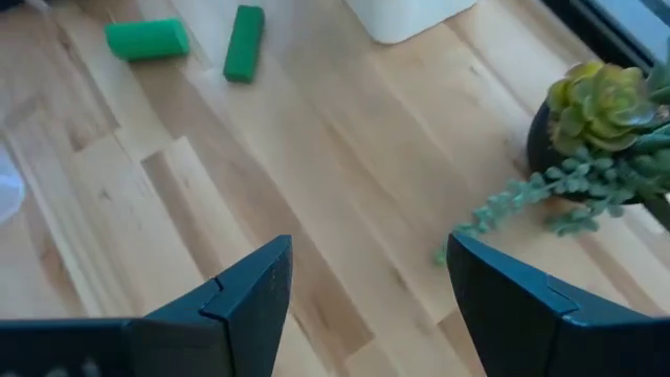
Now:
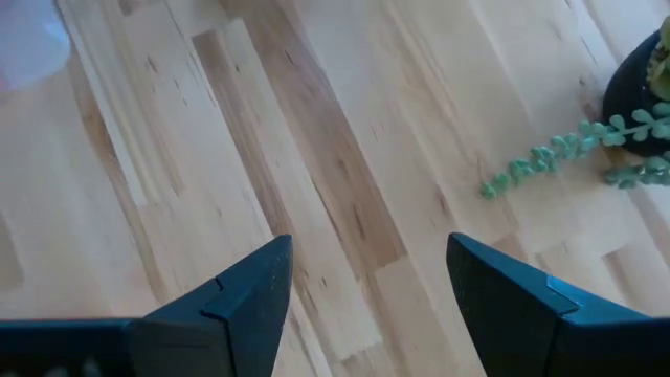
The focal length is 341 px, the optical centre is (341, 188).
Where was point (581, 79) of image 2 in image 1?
[504, 138]
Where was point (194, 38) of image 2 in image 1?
[142, 161]
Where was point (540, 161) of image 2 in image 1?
[482, 223]
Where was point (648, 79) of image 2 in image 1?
[551, 138]
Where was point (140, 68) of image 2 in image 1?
[94, 198]
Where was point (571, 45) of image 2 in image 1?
[488, 110]
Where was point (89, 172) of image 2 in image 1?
[49, 310]
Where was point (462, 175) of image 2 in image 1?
[412, 248]
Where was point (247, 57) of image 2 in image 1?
[194, 171]
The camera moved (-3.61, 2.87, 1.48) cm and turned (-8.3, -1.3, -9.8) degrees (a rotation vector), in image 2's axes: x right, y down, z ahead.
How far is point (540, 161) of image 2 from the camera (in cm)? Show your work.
In image 1: (482, 223)
Lens distortion: small
Without the rotation = (482, 223) rotated by (8.3, 1.3, 9.8) degrees = (486, 198)
Disparity in x = 486 - 540 = -54 px
Pixels from centre = 486 - 341 = 145 px
Depth = (focal length * move right - pixels from centre * move ahead) / disparity = (341 * (-3.61) - 145 * 1.48) / (-54) = (-1231.01 - 214.6) / (-54) = -1445.61 / (-54) = 26.8 cm
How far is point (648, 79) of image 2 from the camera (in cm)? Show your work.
In image 1: (551, 138)
Lens distortion: small
Without the rotation = (551, 138) rotated by (8.3, 1.3, 9.8) degrees = (577, 124)
Disparity in x = 577 - 648 = -71 px
Pixels from centre = 577 - 341 = 236 px
Depth = (focal length * move right - pixels from centre * move ahead) / disparity = (341 * (-3.61) - 236 * 1.48) / (-71) = (-1231.01 - 349.28) / (-71) = -1580.29 / (-71) = 22.3 cm
